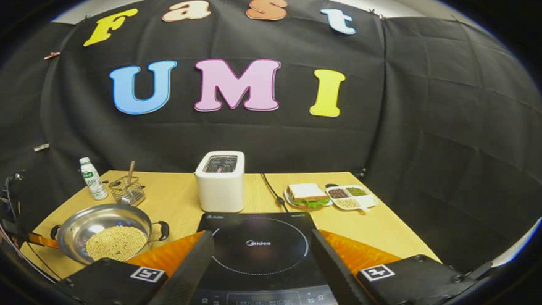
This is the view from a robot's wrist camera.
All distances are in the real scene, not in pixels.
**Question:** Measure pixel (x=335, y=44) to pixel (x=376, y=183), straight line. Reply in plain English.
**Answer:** That's roughly 84.4cm.

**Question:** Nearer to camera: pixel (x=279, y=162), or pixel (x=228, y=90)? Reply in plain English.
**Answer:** Pixel (x=228, y=90) is closer to the camera.

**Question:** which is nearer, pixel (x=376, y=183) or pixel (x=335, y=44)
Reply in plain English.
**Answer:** It's pixel (x=335, y=44).

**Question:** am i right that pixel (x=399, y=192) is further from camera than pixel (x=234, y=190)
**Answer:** Yes

